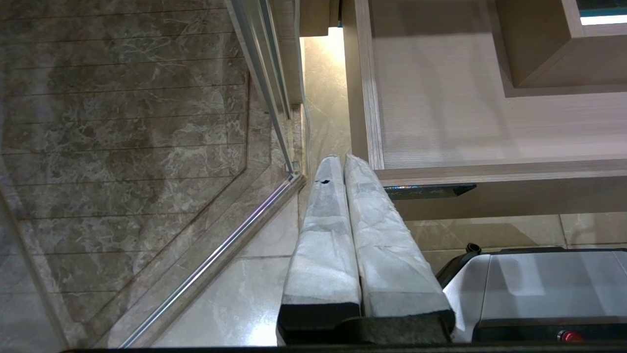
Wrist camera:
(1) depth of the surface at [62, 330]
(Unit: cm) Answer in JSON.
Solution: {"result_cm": 38.3}
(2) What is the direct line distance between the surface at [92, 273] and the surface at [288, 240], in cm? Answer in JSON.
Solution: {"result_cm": 24.7}
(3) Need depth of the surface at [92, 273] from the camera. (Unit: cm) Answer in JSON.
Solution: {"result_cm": 39.8}
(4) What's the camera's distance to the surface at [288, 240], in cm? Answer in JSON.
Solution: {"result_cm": 42.1}
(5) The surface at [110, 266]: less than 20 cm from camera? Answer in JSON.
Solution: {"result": false}
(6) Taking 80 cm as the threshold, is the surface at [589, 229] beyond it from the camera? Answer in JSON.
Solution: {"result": false}
